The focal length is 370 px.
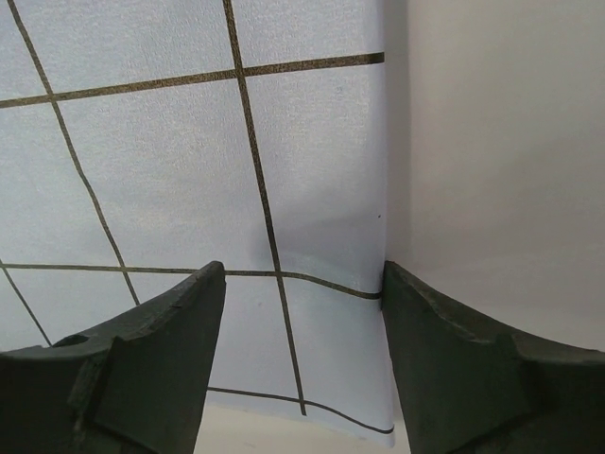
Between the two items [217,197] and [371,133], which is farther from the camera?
[217,197]

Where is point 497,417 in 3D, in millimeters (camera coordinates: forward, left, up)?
(62, -33, -32)

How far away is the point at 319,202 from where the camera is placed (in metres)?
0.137

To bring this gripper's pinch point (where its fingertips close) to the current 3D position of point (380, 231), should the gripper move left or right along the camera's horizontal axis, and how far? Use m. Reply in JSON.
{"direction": "right", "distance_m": 0.029}

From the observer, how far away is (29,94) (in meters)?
0.146

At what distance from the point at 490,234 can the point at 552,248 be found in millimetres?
22

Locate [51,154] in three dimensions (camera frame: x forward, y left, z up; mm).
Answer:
(158, 110, 31)

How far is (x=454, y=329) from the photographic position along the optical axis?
0.268ft

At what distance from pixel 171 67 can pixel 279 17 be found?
4.3 cm

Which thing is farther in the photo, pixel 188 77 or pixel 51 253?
pixel 51 253

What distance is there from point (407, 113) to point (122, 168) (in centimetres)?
11.6

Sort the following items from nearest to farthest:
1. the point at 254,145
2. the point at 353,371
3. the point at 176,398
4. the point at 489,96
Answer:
the point at 176,398
the point at 489,96
the point at 254,145
the point at 353,371

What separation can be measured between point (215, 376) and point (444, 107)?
179 millimetres

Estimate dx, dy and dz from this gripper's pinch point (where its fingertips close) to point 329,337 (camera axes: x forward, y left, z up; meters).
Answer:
(0.018, -0.013, -0.033)

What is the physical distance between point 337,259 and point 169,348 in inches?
2.94

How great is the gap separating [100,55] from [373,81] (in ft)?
0.322

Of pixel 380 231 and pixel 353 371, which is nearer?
pixel 380 231

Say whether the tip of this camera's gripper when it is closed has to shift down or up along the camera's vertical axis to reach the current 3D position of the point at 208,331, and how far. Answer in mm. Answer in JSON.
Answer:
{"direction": "down", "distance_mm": 18}

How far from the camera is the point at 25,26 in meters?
0.134

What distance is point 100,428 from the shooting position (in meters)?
0.063

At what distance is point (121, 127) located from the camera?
144 millimetres

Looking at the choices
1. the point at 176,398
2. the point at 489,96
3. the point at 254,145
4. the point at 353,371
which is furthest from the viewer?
the point at 353,371

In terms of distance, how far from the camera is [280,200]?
0.142 meters

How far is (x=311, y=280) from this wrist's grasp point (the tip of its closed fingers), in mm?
9

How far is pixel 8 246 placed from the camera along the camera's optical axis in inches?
7.67

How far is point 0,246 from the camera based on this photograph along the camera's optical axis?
0.196 meters

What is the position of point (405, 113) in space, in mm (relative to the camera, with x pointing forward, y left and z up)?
(121, -33, 37)
